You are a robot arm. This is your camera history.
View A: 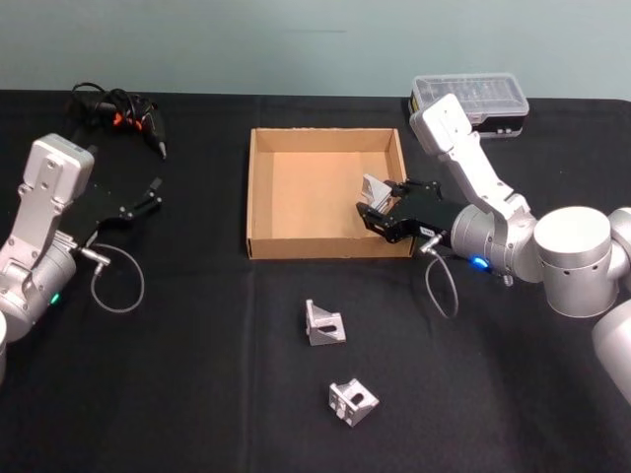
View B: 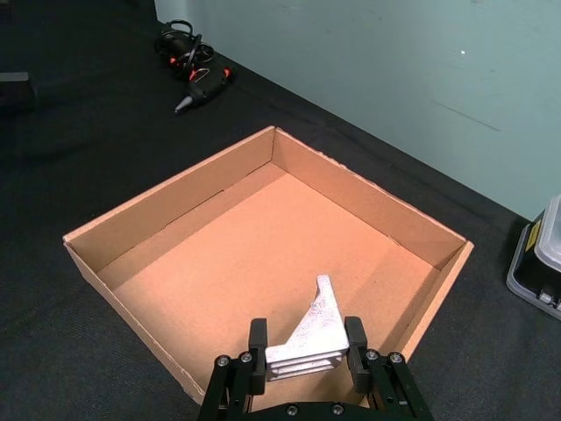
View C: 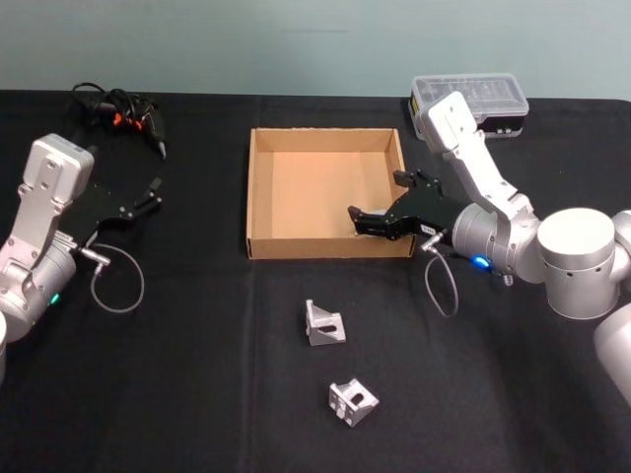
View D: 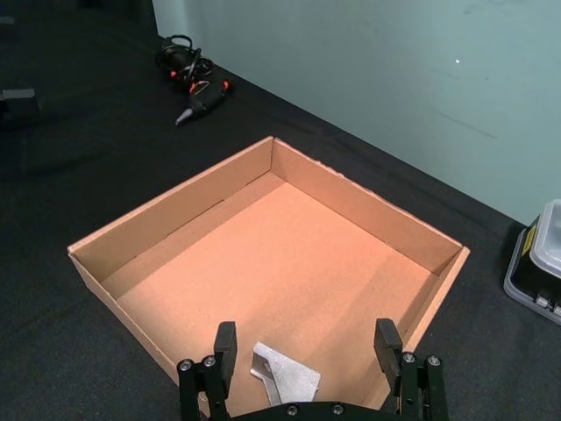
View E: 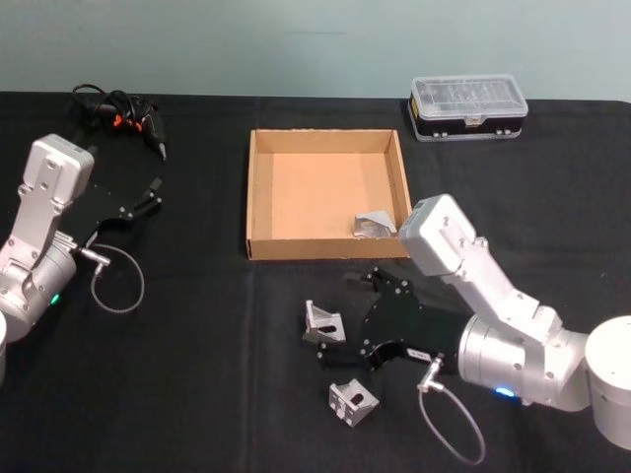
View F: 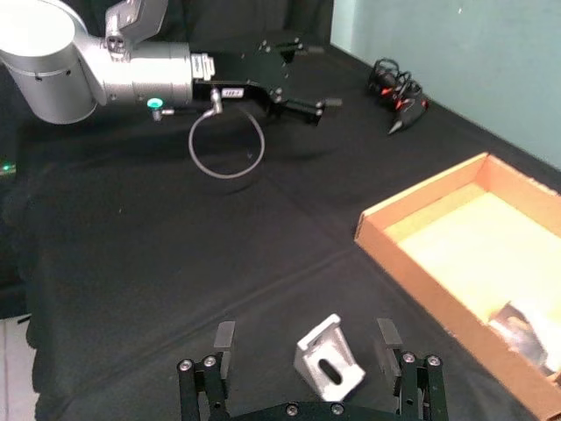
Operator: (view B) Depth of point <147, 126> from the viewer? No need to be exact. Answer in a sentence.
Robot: Relative to the camera, point <147, 126> sits at a depth of 0.37m.
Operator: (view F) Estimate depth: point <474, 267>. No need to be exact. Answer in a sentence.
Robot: Point <474, 267> sits 0.33m from the camera.
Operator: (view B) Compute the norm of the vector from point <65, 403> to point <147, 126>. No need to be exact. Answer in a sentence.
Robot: Between point <65, 403> and point <147, 126>, the distance is 0.27m.
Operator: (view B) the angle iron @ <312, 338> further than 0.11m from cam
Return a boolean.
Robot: True
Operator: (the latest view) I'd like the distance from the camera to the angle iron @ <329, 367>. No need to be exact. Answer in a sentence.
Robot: From where the picture was taken, the angle iron @ <329, 367> is about 0.25m away.
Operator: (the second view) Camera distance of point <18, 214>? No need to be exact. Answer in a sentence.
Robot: The distance from the camera to point <18, 214> is 0.27m.
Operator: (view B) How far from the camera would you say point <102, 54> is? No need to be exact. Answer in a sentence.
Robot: Looking through the camera, point <102, 54> is about 0.47m away.
